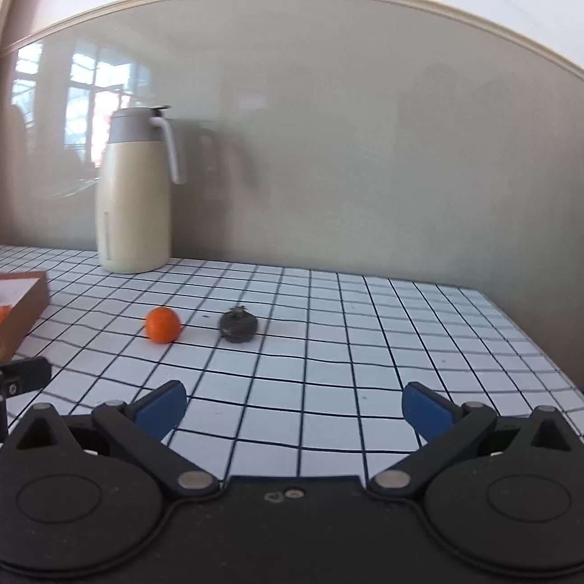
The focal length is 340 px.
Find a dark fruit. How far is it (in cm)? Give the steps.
Location: (236, 325)
Endpoints: (223, 314), (252, 338)
Span in the image = sqrt((252 - 223)^2 + (338 - 314)^2) = 38 px
True span: about 4.1 cm
Distance = focal length * true span / span in the image = 340 * 4.1 / 38 = 36.7 cm
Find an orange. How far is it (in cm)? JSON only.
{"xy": [162, 327], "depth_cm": 33.3}
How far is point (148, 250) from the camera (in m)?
0.515
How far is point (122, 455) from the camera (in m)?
0.066
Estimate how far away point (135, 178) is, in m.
0.459
